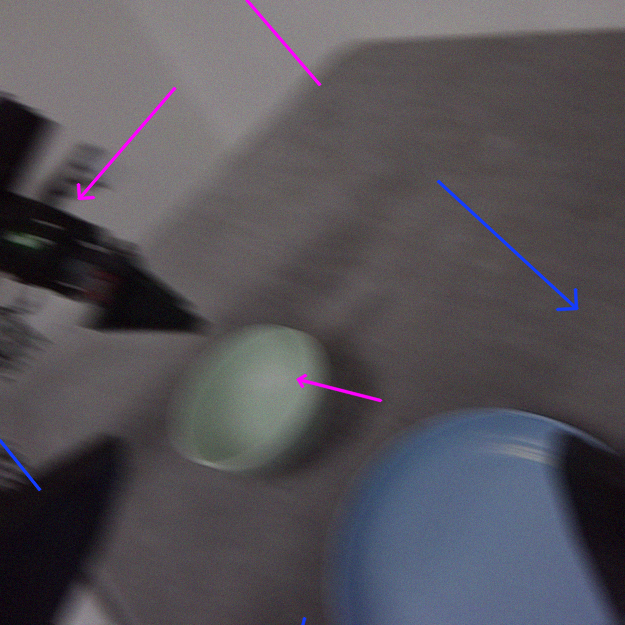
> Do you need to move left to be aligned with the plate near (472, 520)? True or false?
False.
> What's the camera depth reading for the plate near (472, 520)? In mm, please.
Approx. 391 mm.
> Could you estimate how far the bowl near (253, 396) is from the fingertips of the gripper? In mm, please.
Approx. 444 mm.
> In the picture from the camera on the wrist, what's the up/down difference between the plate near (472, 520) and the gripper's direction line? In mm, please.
Down 199 mm.
